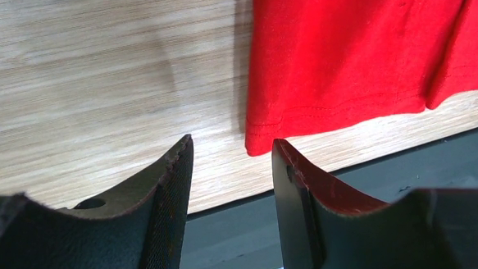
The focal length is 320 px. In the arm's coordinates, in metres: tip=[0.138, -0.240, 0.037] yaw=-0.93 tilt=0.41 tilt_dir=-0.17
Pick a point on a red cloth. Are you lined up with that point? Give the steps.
Red cloth: at (378, 1)
Going straight down, the gripper lands at: (218, 109)
Offset right in the picture ≈ 0.075 m
Offset up in the picture ≈ 0.056 m
Picture right, in the arm's axes = (cos(yaw), sin(yaw)) = (cos(-0.93), sin(-0.93)) = (0.598, -0.802)
Picture up, in the arm's axes = (-sin(yaw), cos(yaw)) = (0.802, 0.598)
Move = offset right × picture right + offset up × picture up = 0.075 × (0.598, -0.802) + 0.056 × (0.802, 0.598) = (0.090, -0.027) m
New position = tip + move = (0.138, -0.240) + (0.090, -0.027) = (0.228, -0.267) m
Distance to move = √(0.090² + (-0.027)²) = 0.094 m
Lined up (within 0.02 m)? 0.094 ≥ 0.02, so no
